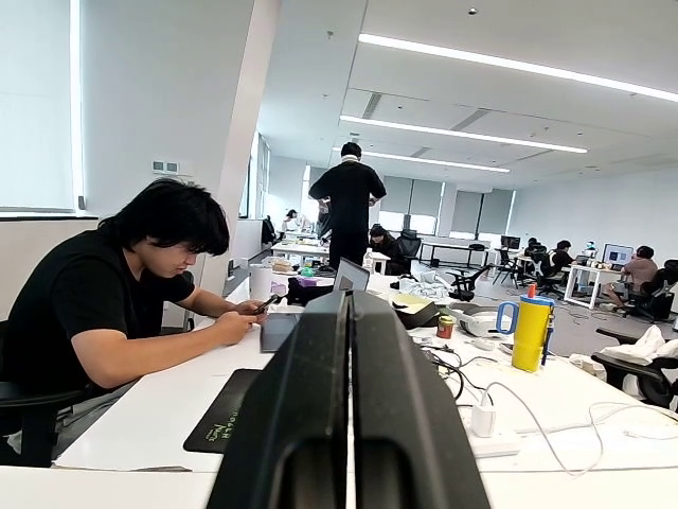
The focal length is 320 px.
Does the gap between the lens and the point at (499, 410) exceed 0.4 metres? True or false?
True

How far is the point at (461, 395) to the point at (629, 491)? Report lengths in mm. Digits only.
312

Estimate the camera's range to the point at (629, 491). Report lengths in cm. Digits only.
48.5

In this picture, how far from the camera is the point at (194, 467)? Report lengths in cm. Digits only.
46.1

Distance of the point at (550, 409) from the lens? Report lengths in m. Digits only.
0.714

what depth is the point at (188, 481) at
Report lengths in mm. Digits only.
434

